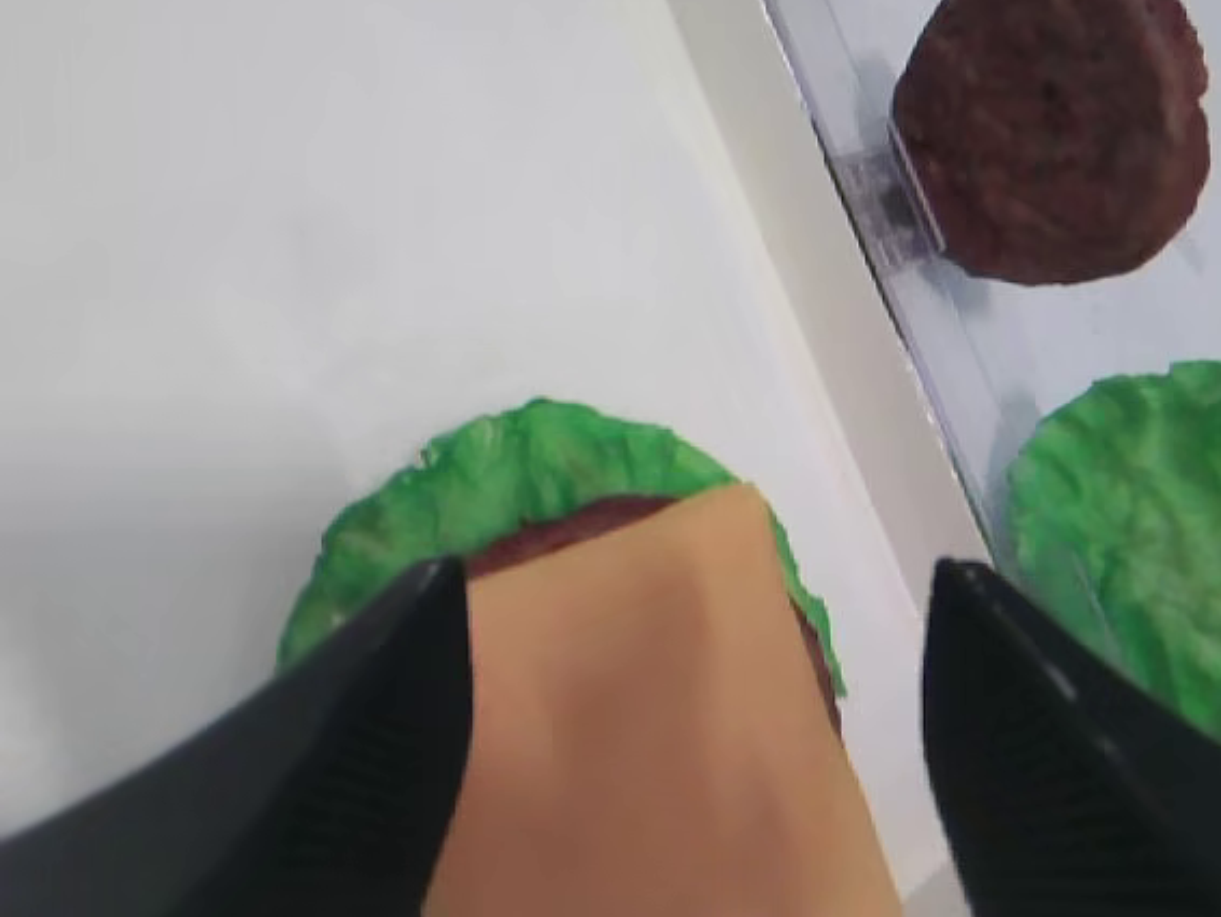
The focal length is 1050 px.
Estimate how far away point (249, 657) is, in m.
0.196
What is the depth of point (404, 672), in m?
0.095
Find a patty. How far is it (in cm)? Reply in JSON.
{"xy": [1051, 128], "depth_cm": 28.0}
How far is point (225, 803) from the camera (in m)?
0.071
